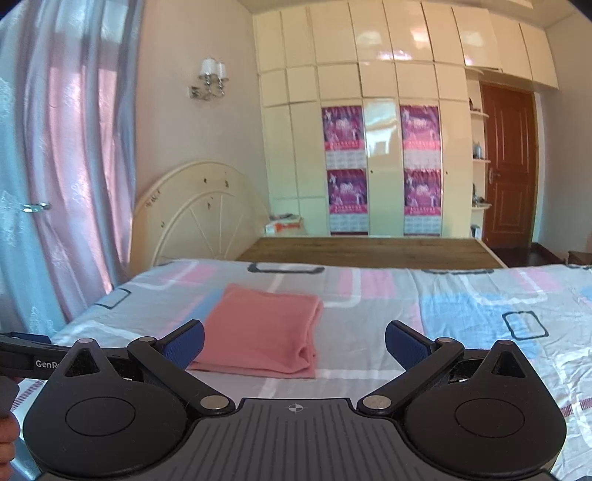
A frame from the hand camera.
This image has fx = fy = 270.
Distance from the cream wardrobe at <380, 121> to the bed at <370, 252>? Close to 1.33 m.
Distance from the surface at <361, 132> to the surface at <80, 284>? Close to 2.53 m.
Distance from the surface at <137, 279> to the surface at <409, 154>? Close to 2.49 m.
